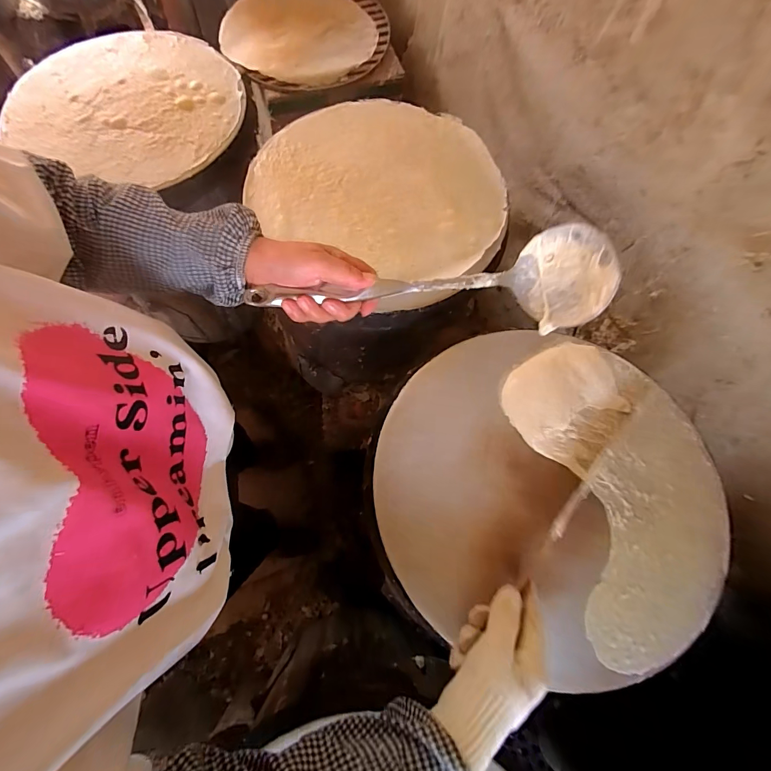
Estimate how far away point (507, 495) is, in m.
0.446
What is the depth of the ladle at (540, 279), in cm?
38.0
